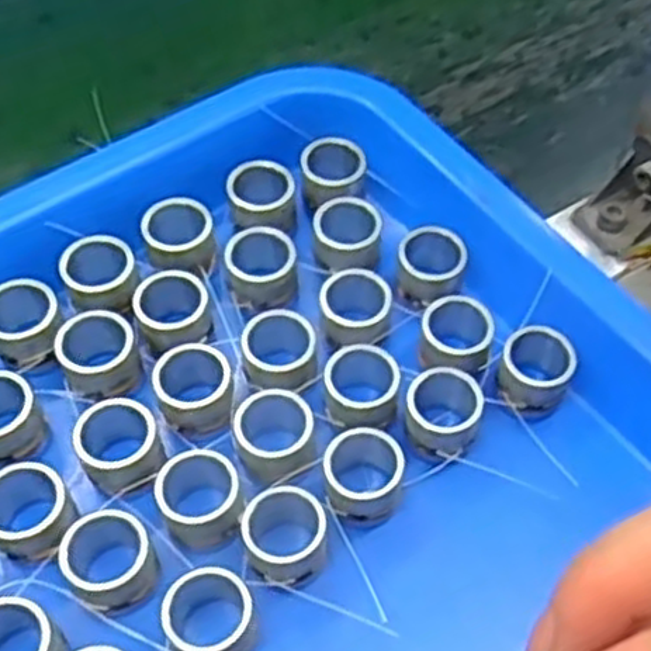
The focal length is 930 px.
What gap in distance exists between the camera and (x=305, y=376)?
317 mm

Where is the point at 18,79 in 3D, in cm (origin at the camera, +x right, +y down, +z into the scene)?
(-13.5, -10.9, 43.6)

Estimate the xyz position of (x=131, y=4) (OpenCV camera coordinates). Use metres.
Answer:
(-0.092, -0.154, 0.470)

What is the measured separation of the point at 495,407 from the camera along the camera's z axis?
0.32 meters

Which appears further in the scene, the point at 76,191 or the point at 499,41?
the point at 499,41

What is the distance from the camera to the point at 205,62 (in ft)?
1.47

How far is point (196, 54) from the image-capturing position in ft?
1.48

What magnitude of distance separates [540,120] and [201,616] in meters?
0.27

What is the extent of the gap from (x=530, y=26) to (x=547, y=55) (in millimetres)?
24

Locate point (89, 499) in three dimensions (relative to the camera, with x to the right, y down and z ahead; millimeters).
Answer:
(-75, 57, 306)

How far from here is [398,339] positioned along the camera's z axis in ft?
1.12

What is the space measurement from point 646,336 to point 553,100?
0.17 m

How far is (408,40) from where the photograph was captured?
461 mm

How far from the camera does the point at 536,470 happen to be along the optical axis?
30.7 centimetres

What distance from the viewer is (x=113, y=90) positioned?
43.5cm

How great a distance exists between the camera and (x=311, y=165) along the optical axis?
36.2 cm

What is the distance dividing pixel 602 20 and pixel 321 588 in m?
0.33

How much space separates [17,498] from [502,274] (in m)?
0.18

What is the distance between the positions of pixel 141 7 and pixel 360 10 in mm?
106
